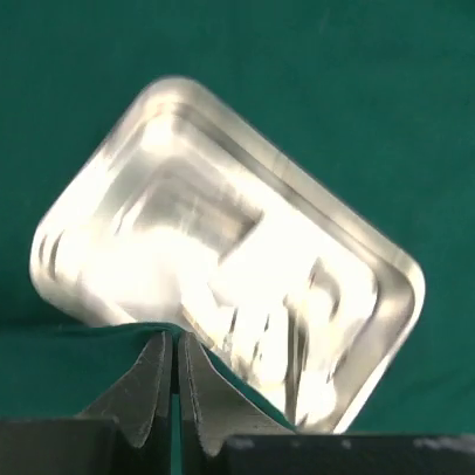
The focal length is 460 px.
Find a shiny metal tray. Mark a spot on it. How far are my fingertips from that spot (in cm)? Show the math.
Where the fingertips would meet: at (175, 343), depth: about 14.9 cm
Shiny metal tray: at (229, 304), depth: about 33.7 cm
Ahead = object depth - fingertip depth = 33.7 - 14.9 = 18.8 cm
Right of the fingertips: about 3.8 cm
Down from the fingertips: about -0.6 cm
Distance = sqrt(ahead^2 + right^2 + down^2) = sqrt(18.8^2 + 3.8^2 + (-0.6)^2) = 19.2 cm
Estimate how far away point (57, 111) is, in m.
0.324
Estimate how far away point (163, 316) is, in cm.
33.2
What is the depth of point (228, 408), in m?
0.085
